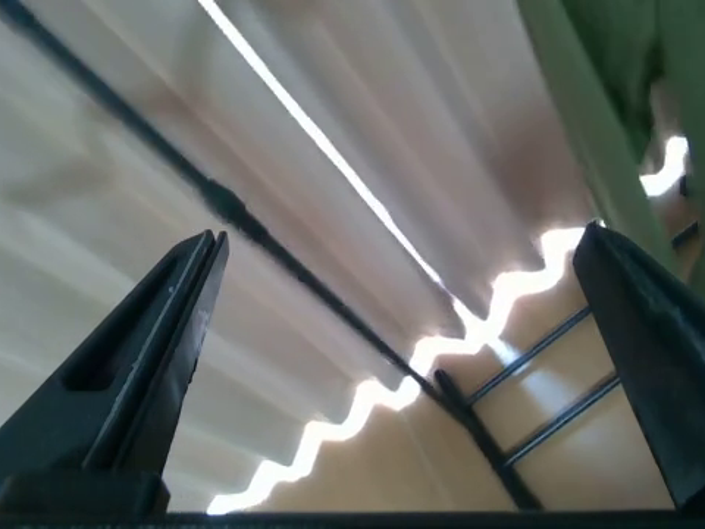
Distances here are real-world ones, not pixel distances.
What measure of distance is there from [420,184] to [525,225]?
311 mm

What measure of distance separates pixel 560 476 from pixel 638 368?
0.971 m

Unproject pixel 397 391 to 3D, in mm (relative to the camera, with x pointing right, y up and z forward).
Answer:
(114, -326, 1236)

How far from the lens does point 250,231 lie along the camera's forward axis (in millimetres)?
563

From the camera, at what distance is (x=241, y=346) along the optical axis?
3.192 ft

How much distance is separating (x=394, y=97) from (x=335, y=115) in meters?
0.125

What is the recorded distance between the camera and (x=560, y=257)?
3.808ft

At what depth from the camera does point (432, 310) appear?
111.6 centimetres

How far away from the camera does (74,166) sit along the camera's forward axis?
0.706m

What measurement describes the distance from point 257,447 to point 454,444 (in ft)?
1.569

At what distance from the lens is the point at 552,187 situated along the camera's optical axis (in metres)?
1.040

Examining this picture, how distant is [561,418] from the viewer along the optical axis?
3.188ft

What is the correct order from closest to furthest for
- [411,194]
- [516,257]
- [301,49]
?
[301,49]
[411,194]
[516,257]

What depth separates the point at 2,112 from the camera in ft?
2.086

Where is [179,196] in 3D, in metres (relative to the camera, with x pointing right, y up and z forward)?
(-0.275, 0.109, 0.769)

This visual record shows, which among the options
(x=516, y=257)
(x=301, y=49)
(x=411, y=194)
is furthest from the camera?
(x=516, y=257)

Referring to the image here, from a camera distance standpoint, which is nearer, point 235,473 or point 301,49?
point 301,49

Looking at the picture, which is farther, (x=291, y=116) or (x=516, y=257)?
(x=516, y=257)

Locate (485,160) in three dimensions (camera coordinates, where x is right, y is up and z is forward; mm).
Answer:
(263, 207, 948)

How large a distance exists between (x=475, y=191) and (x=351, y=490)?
76.1 cm

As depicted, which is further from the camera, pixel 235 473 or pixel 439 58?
pixel 235 473

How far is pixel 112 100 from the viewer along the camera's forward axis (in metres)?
0.449

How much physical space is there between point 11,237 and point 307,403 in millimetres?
699
